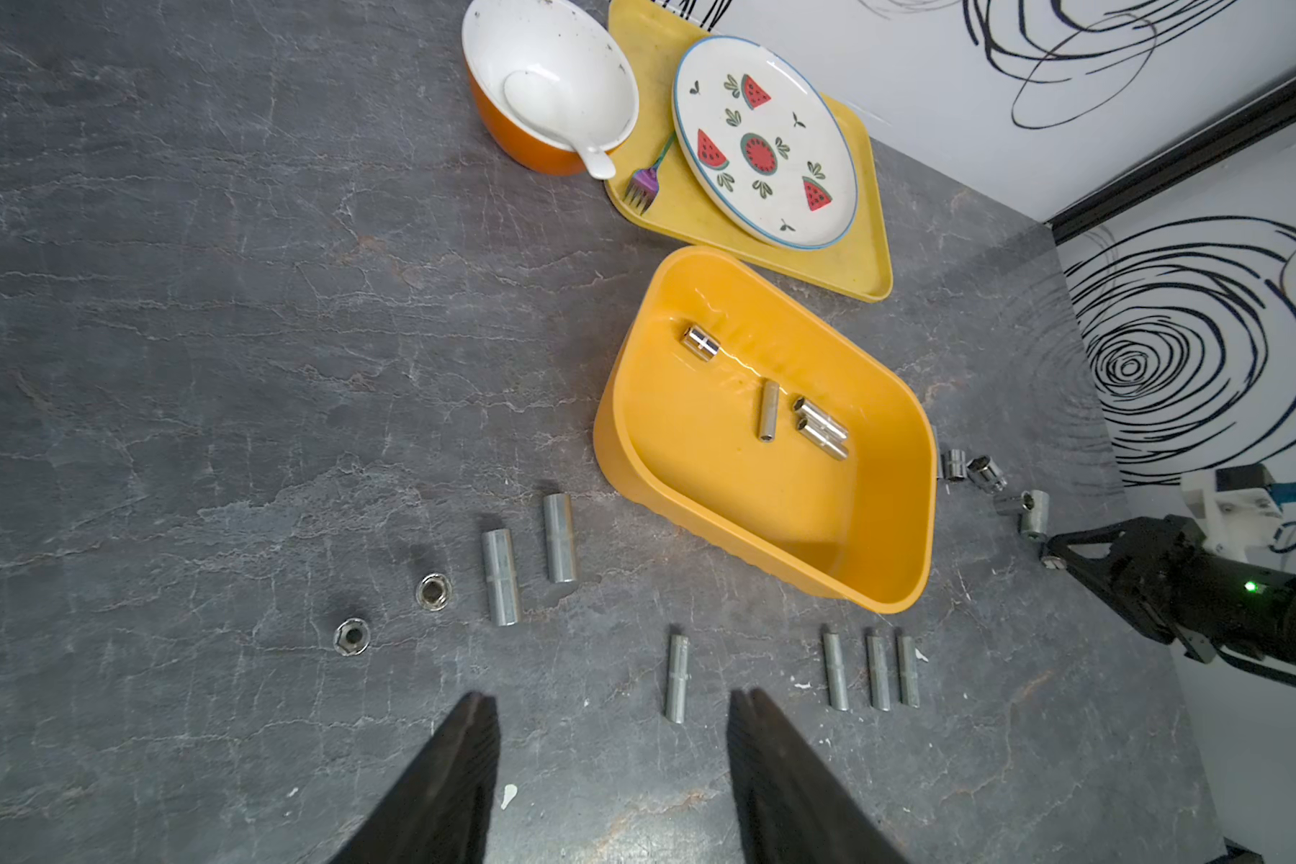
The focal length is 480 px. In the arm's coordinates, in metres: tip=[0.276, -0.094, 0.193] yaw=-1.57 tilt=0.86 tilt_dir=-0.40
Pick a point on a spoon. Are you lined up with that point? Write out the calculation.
Spoon: at (537, 100)
Spot straight below the gripper: (466, 642)
Offset right in the picture ≈ 0.017 m
Offset up in the picture ≈ 0.343 m
Picture right, in the arm's axes = (cos(yaw), sin(yaw)) = (cos(-1.57), sin(-1.57)) = (0.001, -1.000)
Picture up, in the arm's axes = (-sin(yaw), cos(yaw)) = (1.000, 0.001)
Move = offset right * picture right + offset up * picture up = 0.017 * (0.001, -1.000) + 0.343 * (1.000, 0.001) = (0.343, -0.017) m
Goal = tip + move = (0.276, -0.094) + (0.343, -0.017) = (0.619, -0.111) m
Length of the move = sqrt(0.343^2 + (-0.017)^2) = 0.343 m
Lined up (within 0.02 m)? 0.343 >= 0.02, so no
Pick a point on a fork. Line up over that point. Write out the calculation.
Fork: at (642, 187)
Spot straight below the gripper: (466, 642)
Offset right in the picture ≈ 0.105 m
Offset up in the picture ≈ 0.308 m
Picture right, in the arm's axes = (cos(yaw), sin(yaw)) = (cos(-1.57), sin(-1.57)) = (0.001, -1.000)
Picture up, in the arm's axes = (-sin(yaw), cos(yaw)) = (1.000, 0.001)
Move = offset right * picture right + offset up * picture up = 0.105 * (0.001, -1.000) + 0.308 * (1.000, 0.001) = (0.308, -0.105) m
Goal = tip + move = (0.276, -0.094) + (0.308, -0.105) = (0.584, -0.199) m
Length of the move = sqrt(0.308^2 + (-0.105)^2) = 0.325 m
Lined up before moving (within 0.02 m)? 0.325 >= 0.02, so no
